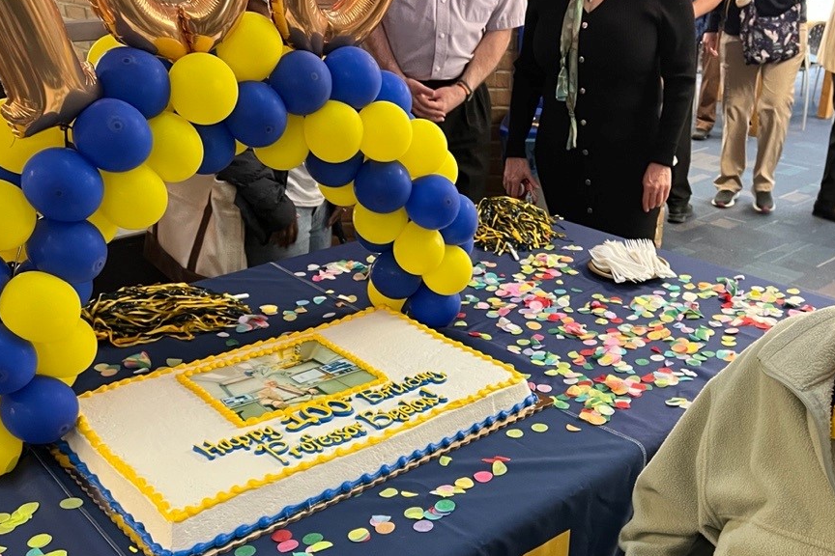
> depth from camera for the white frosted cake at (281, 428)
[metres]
1.44 m from the camera.
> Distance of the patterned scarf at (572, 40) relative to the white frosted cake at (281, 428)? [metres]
The distance is about 1.31 m.
